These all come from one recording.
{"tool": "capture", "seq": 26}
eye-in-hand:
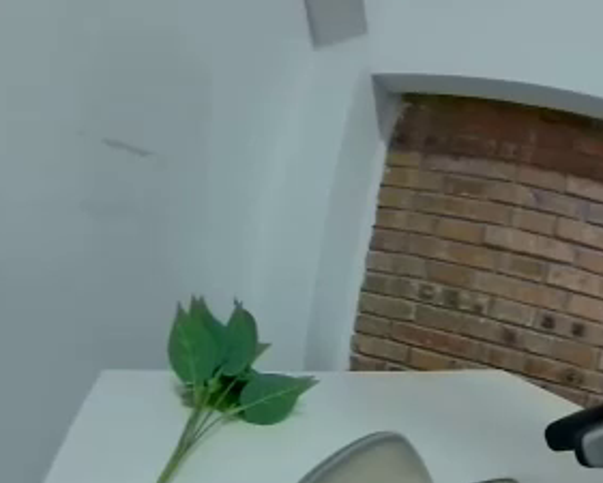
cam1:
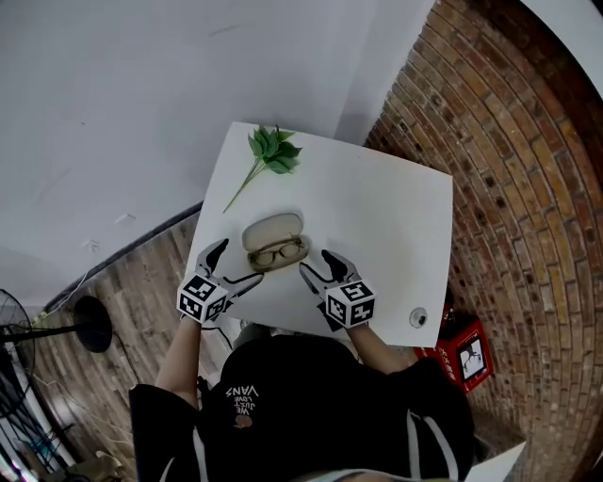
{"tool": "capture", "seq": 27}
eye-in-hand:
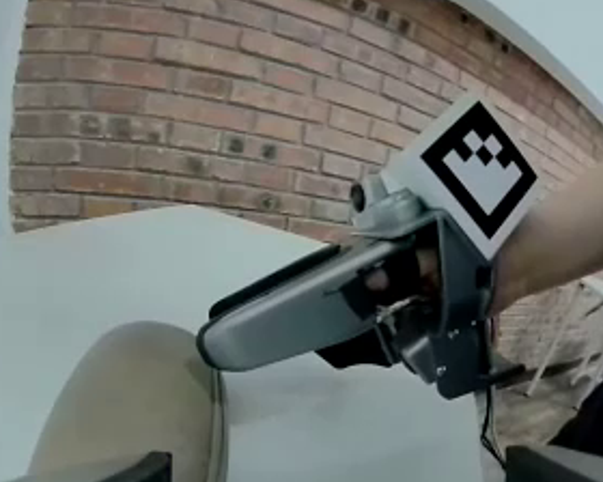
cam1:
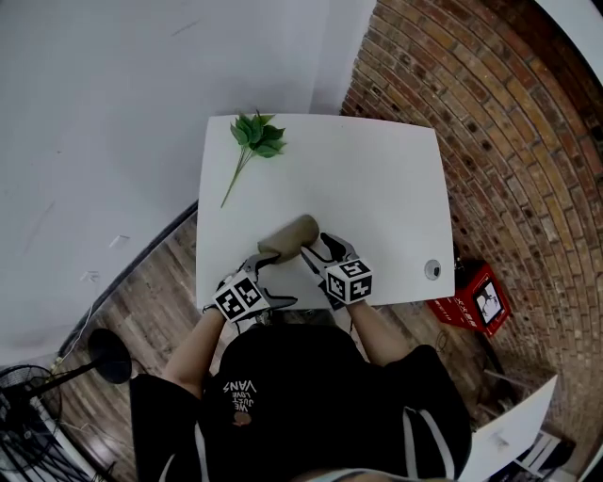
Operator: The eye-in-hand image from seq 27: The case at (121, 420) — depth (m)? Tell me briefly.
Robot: Depth: 0.125 meters.
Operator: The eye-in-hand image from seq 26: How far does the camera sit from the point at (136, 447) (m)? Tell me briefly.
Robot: That's 0.260 meters.
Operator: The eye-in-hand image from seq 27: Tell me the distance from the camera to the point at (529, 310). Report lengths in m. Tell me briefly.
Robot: Roughly 1.391 meters from the viewpoint.
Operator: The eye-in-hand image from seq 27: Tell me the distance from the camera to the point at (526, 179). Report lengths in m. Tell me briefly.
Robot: Maybe 0.145 meters.
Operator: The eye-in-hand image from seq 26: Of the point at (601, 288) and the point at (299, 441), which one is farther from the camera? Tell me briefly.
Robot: The more distant is the point at (601, 288).
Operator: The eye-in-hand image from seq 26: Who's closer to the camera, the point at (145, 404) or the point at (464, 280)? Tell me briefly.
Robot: Pretty sure it's the point at (145, 404).
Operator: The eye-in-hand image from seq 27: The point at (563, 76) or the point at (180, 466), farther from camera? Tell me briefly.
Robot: The point at (563, 76) is farther.
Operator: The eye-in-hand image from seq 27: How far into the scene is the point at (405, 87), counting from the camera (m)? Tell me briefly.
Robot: Estimated at 0.840 meters.
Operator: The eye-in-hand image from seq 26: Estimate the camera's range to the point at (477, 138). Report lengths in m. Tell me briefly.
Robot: That's 0.792 meters.
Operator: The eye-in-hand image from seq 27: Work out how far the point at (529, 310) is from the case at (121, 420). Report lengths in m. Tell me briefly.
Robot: roughly 1.792 meters
